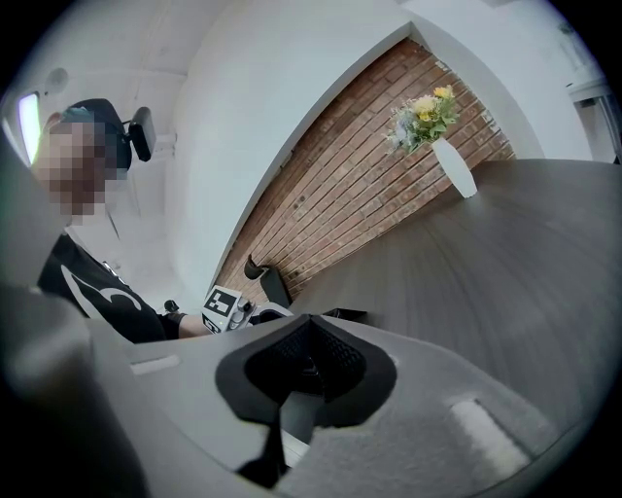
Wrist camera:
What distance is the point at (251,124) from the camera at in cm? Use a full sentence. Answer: The point at (251,124) lies at roughly 63.1 centimetres from the camera.
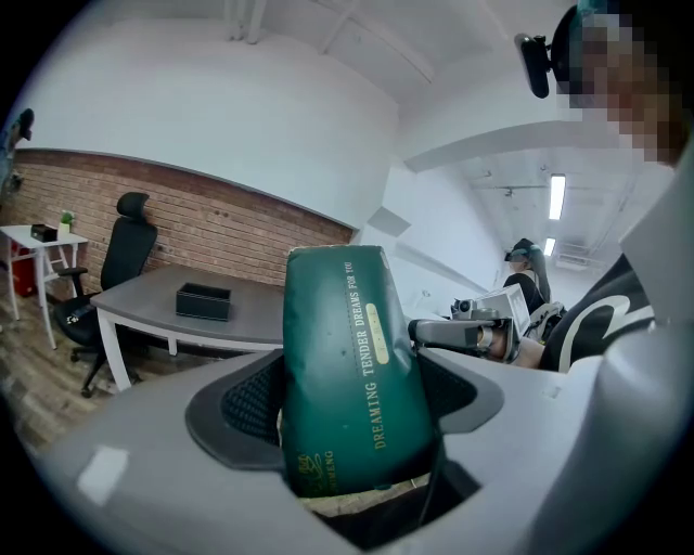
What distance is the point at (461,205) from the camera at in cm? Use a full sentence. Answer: The point at (461,205) lies at roughly 210.6 centimetres from the camera.
